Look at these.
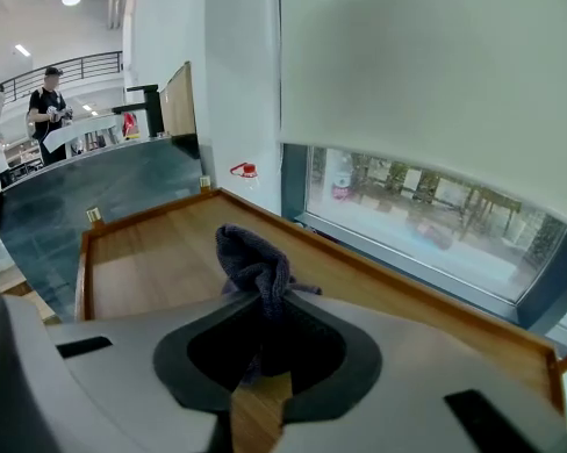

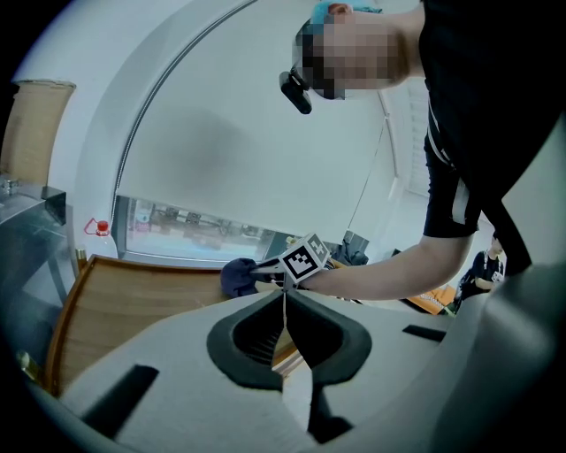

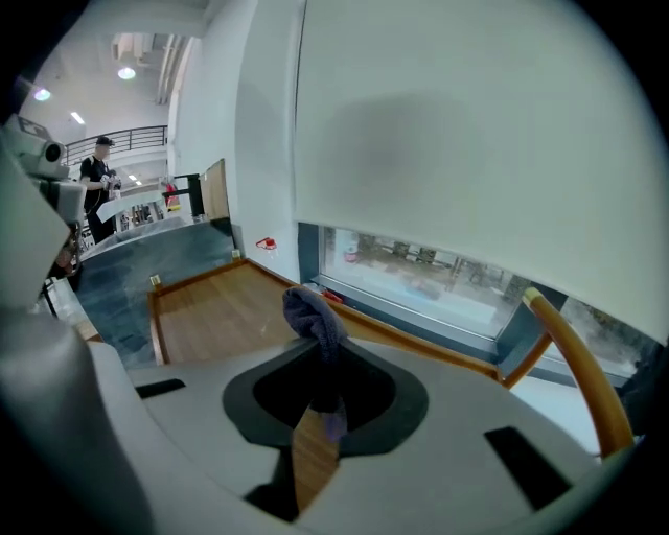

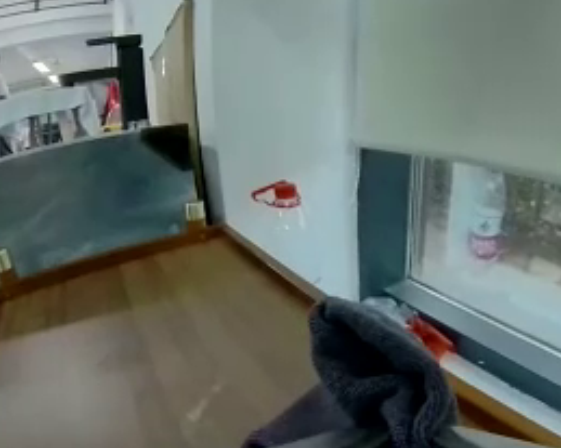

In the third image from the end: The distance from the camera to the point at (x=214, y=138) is 15.8 in.
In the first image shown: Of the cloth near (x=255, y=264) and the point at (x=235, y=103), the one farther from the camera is the point at (x=235, y=103).
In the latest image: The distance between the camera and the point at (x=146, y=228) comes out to 18.5 in.
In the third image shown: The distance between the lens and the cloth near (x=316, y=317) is 4.2 in.
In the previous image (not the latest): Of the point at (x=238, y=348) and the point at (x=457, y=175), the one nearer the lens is the point at (x=238, y=348).
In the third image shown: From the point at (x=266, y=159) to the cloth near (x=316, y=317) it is 22.7 in.
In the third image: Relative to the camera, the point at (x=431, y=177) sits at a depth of 11.9 in.
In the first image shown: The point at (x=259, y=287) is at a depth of 4.1 in.
